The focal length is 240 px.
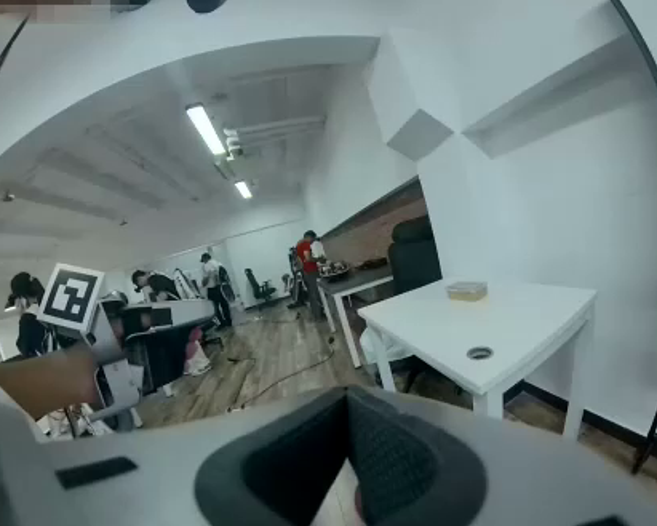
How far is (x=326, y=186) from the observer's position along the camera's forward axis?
375.7cm

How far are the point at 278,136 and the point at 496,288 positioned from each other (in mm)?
3265

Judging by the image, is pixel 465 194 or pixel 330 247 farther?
pixel 330 247

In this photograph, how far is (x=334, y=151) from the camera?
9.718ft

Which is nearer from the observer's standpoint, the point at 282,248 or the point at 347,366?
the point at 347,366

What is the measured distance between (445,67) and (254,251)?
5162 millimetres

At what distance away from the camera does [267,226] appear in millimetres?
5533

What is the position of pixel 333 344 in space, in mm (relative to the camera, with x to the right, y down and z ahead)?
(48, 939, 2689)

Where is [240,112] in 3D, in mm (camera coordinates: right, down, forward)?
(-1186, -1986, 2868)

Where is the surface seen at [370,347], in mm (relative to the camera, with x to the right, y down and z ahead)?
(253, 526, 1426)

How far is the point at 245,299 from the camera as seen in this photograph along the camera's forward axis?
547.2 cm

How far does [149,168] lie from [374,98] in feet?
13.957

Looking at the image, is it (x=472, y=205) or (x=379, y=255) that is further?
(x=379, y=255)

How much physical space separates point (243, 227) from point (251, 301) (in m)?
1.707

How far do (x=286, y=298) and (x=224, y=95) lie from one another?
4214 mm

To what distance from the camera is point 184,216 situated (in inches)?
208.53

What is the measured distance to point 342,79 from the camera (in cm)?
210.0

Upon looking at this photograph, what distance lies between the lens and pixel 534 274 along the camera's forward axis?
0.911m

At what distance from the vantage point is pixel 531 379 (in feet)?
3.131

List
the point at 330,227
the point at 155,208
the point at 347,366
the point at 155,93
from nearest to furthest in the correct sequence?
the point at 155,93, the point at 347,366, the point at 330,227, the point at 155,208

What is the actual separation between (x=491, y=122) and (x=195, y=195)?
588.7cm

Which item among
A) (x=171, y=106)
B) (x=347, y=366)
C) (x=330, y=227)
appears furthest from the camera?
(x=330, y=227)

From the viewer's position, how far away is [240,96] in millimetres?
2549
